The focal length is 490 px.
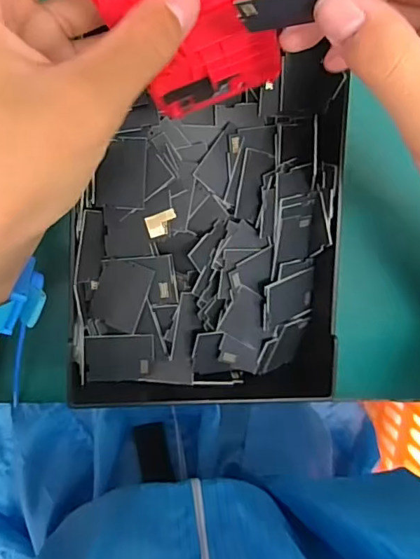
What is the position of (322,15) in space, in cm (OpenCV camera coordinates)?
(3.8, -8.9, 15.6)

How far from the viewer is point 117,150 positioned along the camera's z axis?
273 millimetres

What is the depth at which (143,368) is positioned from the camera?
31.6 cm

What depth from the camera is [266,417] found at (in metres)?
0.426

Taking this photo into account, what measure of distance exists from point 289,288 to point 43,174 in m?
0.195

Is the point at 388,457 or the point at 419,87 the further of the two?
the point at 388,457

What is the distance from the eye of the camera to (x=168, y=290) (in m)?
0.302

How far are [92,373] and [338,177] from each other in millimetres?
191

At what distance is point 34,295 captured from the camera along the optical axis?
0.237m

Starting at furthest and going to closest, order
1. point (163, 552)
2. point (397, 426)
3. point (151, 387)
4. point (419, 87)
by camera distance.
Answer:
point (397, 426) → point (151, 387) → point (163, 552) → point (419, 87)

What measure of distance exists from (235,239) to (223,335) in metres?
0.059

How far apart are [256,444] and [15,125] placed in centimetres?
33.2

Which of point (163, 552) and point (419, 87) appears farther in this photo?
point (163, 552)

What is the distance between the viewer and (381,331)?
41.6 centimetres

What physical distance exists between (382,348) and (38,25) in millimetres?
349

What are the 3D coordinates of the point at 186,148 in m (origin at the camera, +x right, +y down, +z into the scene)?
(-0.014, -0.079, 0.285)

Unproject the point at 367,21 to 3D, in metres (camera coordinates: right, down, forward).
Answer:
(0.051, -0.083, 0.151)

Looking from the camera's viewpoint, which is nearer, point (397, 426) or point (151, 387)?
point (151, 387)

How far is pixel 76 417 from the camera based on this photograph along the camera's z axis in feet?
1.354

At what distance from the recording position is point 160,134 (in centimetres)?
27.9

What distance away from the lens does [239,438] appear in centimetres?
41.0

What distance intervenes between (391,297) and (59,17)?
1.047 ft

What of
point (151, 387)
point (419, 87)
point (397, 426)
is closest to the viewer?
point (419, 87)
